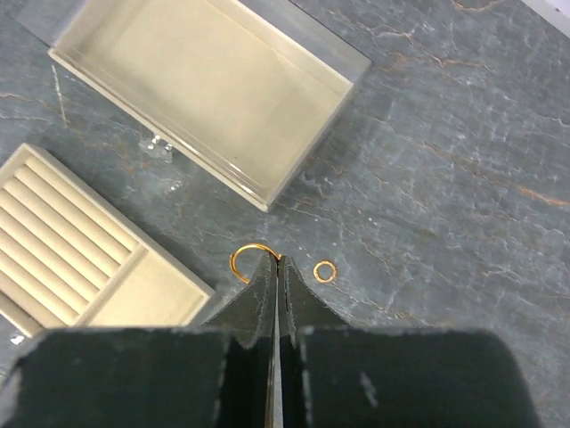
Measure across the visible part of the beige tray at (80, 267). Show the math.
True size ≈ 13.6 cm
Opposite edges: (23, 332), (120, 215)
Size in pixels = √((120 − 23)² + (332 − 215)²) = 152 px
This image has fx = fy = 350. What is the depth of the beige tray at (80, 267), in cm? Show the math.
Distance = focal length × true size / size in pixels = 350 × 13.6 / 152 = 31.3 cm
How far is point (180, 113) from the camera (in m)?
0.314
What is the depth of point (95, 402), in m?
0.031
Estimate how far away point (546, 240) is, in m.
0.363
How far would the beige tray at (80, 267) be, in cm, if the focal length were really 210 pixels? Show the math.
Distance = focal length × true size / size in pixels = 210 × 13.6 / 152 = 18.8 cm
